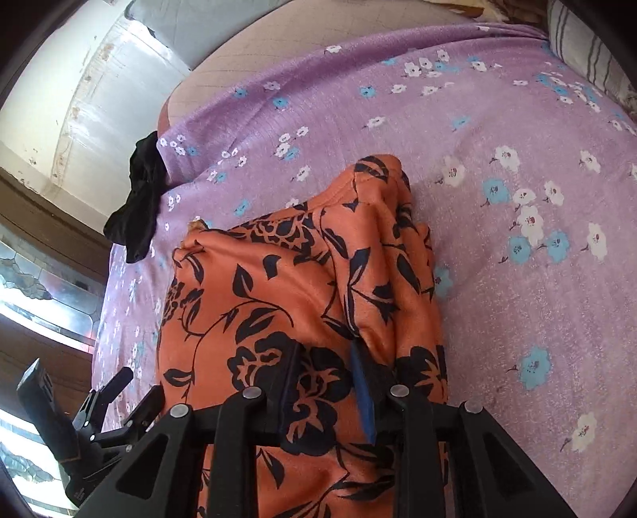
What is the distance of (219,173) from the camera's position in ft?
1.177

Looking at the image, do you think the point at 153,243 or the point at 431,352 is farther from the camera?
the point at 153,243

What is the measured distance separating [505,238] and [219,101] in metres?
0.451

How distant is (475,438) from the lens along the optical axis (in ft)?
0.168

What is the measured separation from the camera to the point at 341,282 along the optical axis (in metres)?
0.117

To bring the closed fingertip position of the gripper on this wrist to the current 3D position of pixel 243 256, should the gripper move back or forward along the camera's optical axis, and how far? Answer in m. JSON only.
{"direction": "forward", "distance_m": 0.028}

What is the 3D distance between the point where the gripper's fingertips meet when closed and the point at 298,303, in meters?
0.028

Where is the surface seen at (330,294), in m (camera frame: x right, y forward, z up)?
(0.004, 0.124, -0.007)

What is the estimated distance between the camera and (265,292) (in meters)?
0.144

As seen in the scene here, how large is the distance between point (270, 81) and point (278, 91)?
0.026 m

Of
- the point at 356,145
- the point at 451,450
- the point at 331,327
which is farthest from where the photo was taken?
the point at 356,145

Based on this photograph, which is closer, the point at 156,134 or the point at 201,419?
the point at 201,419

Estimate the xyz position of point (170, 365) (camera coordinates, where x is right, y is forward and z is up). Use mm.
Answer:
(-115, 151, -64)

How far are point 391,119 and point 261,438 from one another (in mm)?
285

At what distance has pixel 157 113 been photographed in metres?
0.521

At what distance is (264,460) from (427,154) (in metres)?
0.247

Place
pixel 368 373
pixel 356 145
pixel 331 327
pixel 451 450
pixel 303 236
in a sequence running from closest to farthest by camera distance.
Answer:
pixel 451 450 < pixel 368 373 < pixel 331 327 < pixel 303 236 < pixel 356 145

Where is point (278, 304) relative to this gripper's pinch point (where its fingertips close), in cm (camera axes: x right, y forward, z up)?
(-2.6, 0.8, 2.3)

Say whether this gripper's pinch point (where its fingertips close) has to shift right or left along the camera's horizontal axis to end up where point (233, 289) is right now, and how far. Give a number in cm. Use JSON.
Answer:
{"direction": "left", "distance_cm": 6.1}

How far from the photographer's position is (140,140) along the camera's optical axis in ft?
1.470

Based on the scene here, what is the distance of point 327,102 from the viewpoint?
0.279m

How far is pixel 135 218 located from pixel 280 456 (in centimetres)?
60.1

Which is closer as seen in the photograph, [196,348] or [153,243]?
[196,348]

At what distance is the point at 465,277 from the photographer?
0.131 metres

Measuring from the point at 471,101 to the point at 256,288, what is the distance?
0.277m

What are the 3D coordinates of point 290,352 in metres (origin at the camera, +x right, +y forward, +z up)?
(-0.015, 0.108, -0.032)

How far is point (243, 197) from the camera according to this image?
29.5cm
